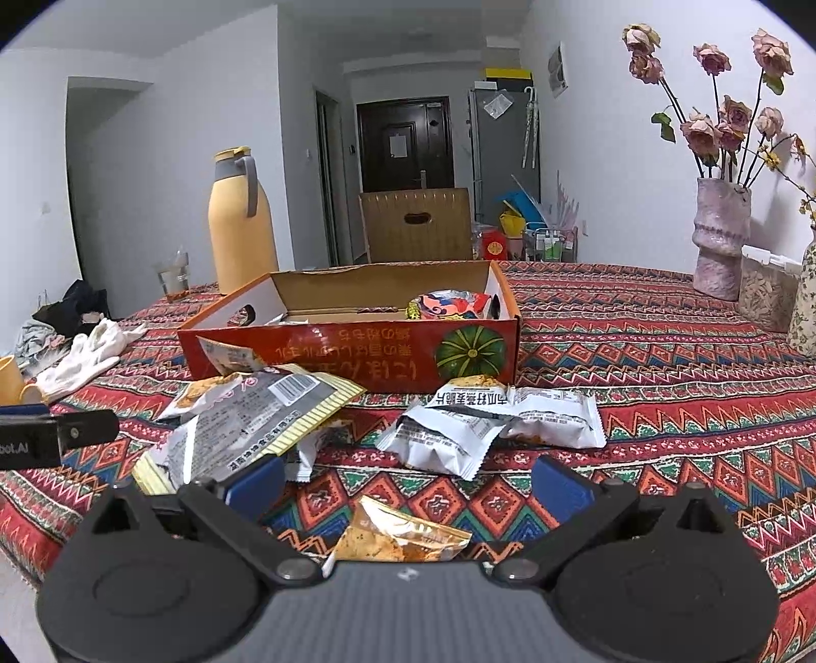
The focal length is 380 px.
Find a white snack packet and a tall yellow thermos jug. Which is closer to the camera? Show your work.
White snack packet: at (434, 440), depth ≈ 22.9 cm
Tall yellow thermos jug: at (239, 215), depth ≈ 64.7 cm
Depths: 22.9 < 64.7
Closer: white snack packet
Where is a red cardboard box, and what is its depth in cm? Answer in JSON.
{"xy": [383, 346], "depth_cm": 30.6}
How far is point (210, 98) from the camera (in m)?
2.18
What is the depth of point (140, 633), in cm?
3.2
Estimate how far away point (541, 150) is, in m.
2.51
